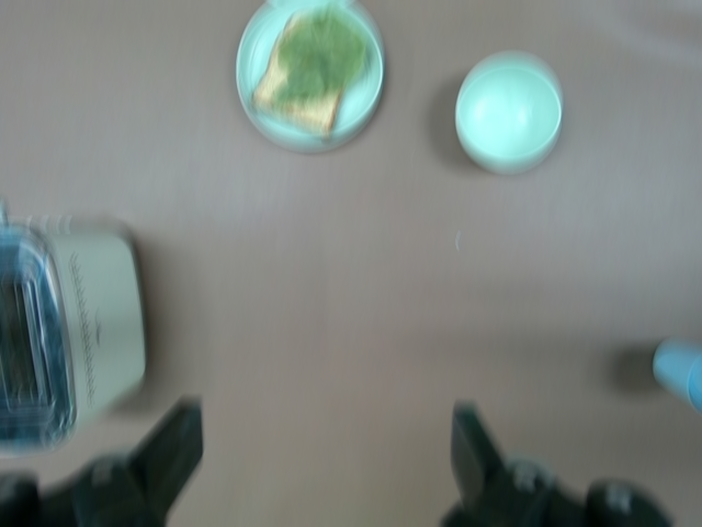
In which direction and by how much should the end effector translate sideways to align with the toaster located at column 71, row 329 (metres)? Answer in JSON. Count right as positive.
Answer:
{"right_m": -0.306}
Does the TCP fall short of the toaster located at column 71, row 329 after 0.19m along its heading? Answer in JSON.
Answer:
{"estimate": true}
